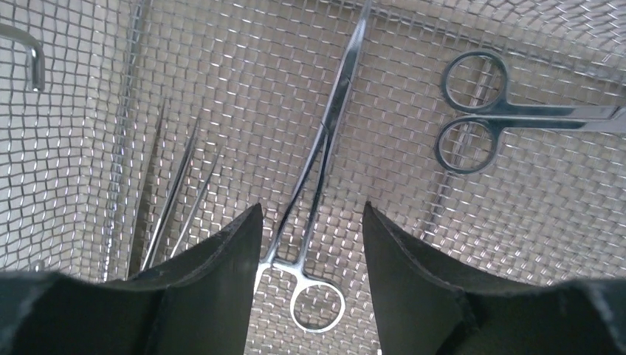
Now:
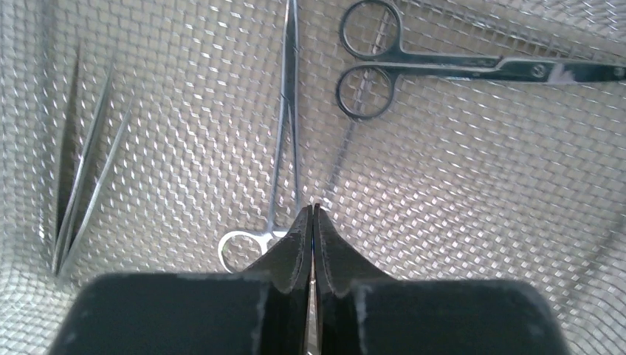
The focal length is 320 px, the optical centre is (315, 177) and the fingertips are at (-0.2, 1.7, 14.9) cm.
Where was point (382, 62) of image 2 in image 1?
[485, 115]
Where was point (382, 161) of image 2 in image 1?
[480, 217]
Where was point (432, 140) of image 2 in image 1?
[537, 195]
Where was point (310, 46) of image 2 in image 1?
[408, 100]
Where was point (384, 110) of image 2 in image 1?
[486, 164]
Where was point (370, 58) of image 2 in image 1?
[472, 110]
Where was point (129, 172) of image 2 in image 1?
[205, 231]
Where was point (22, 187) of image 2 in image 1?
[89, 249]
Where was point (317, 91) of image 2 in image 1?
[414, 146]
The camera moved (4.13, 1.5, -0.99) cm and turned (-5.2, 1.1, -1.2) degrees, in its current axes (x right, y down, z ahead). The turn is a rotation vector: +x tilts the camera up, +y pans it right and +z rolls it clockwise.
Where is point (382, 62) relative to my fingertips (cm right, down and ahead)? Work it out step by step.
Match in image 1: (485, 115)
Lens distortion: small
Corrected for the turn = (485, 115) rotated by (5.2, -1.1, 1.2) degrees = (482, 89)
Shift in x = 482 - 382 = 100 px
Pixels from centre = 482 - 315 = 167 px
Depth = (focal length * move right - pixels from centre * move ahead) / shift = (320 * 4.13 - 167 * (-0.99)) / 100 = (1321.6 - (-165.33)) / 100 = 1486.93 / 100 = 14.9 cm
Right of the camera = (x - centre x) * depth / focal length = (382 - 315) * 14.9 / 320 = 3.1 cm
Down from the camera = (y - centre y) * depth / focal length = (62 - 177) * 14.9 / 320 = -5.4 cm
From the fingertips = (right, down, depth) - fingertips = (3.1, -5.4, 14.9) - (-0.2, 1.7, 14.9) = (3.3, -7.1, 0.0) cm
Is that point where the fingertips would close? no
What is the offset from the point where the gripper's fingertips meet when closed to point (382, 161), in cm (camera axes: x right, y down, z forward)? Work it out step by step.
Match in image 1: (480, 217)
Lens distortion: small
Corrected for the turn = (480, 217) rotated by (5.2, -1.1, 1.2) degrees = (471, 191)
Shift in x = 471 - 382 = 89 px
Pixels from centre = 471 - 315 = 156 px
Depth = (focal length * move right - pixels from centre * move ahead) / shift = (320 * 4.13 - 156 * (-0.99)) / 89 = (1321.6 - (-154.44)) / 89 = 1476.04 / 89 = 16.6 cm
Right of the camera = (x - centre x) * depth / focal length = (382 - 315) * 16.6 / 320 = 3.5 cm
Down from the camera = (y - centre y) * depth / focal length = (161 - 177) * 16.6 / 320 = -0.8 cm
From the fingertips = (right, down, depth) - fingertips = (3.5, -0.8, 16.6) - (-0.2, 1.7, 14.9) = (3.7, -2.5, 1.7) cm
Is that point where the fingertips would close? no
